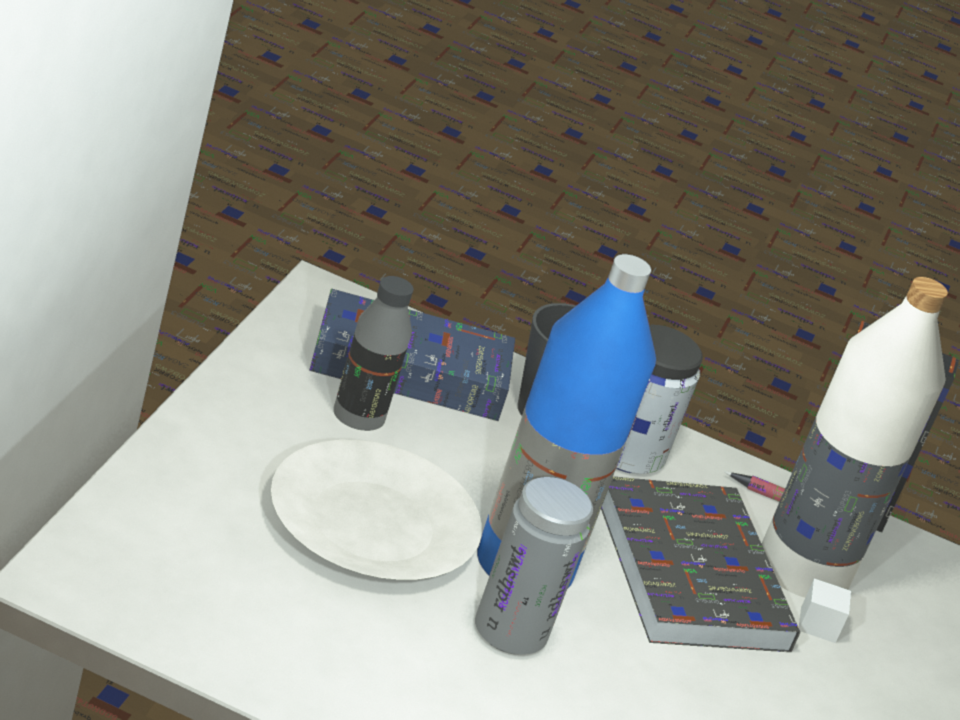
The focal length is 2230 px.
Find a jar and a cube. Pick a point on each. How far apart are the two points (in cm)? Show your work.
Jar: at (534, 565), depth: about 175.8 cm
Cube: at (824, 610), depth: about 192.6 cm
Offset across the image: about 26.1 cm
Depth offset = 192.6 - 175.8 = 16.8 cm
Straight-line distance = sqrt(offset across the image^2 + depth offset^2) = sqrt(26.1^2 + 16.8^2) = 31.0 cm
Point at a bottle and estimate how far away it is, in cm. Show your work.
Location: (581, 400)
Opposite edges: (526, 403), (626, 438)
Span in the image = sqrt((626 - 526)^2 + (438 - 403)^2) = 106 px
Actual span: about 8.6 cm
Depth = focal length * actual span / span in the image = 2230 * 8.6 / 106 = 180.9 cm
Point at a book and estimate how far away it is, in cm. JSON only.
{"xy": [697, 566], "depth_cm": 193.8}
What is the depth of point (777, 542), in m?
1.982
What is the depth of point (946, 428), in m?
4.145
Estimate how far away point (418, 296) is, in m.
4.034
